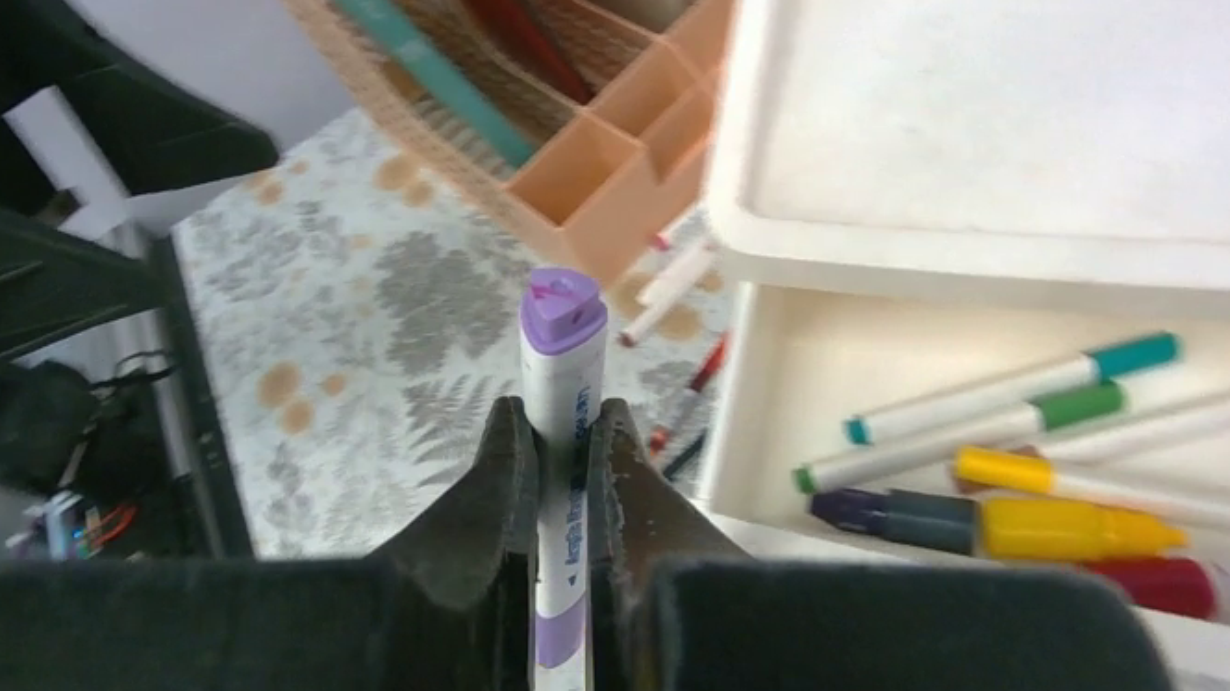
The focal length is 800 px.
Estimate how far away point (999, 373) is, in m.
0.315
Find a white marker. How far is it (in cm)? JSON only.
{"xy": [1108, 362], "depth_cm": 29.7}
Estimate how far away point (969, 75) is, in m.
0.296
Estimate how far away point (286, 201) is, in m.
0.766
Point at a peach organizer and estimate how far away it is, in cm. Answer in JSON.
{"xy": [586, 234], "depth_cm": 55.1}
